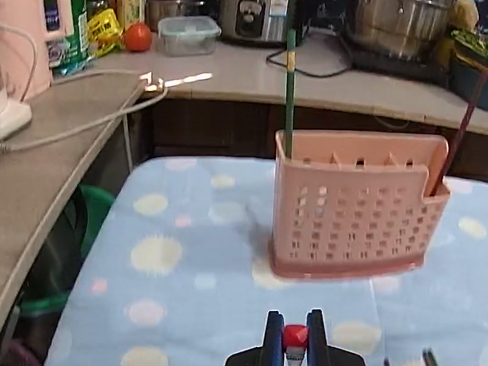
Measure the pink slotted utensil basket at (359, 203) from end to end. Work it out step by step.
Physical size ≈ 15.8 cm
Endpoints: (358, 276), (361, 132)
Size in the image = sqrt((361 - 358)^2 + (276 - 132)^2) = 144 px
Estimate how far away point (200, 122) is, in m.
0.843
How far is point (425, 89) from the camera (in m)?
0.867
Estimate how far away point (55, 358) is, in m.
0.289
